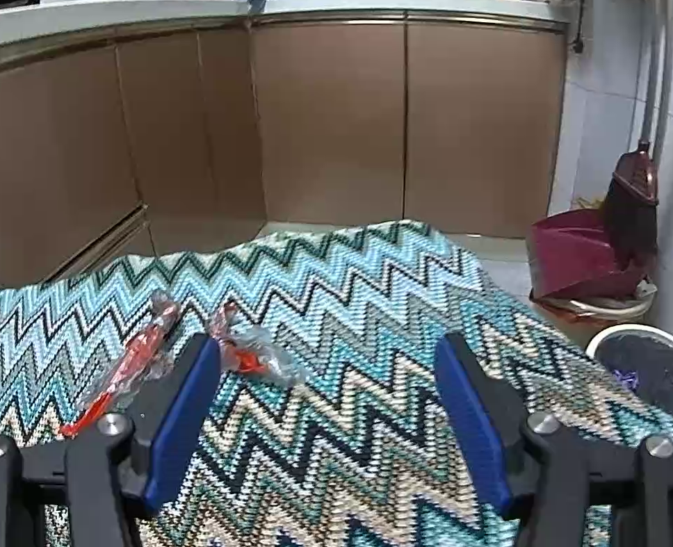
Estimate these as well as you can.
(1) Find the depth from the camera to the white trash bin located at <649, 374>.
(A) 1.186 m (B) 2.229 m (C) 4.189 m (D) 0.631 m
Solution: (D)
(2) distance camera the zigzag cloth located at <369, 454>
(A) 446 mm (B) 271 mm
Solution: (B)
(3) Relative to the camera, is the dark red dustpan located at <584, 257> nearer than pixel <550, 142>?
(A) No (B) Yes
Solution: (B)
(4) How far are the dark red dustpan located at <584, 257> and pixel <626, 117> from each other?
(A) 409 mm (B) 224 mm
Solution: (A)
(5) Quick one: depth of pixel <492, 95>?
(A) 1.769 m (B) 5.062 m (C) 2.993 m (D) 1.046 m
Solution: (D)
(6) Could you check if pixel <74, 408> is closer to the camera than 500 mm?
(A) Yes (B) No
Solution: (A)
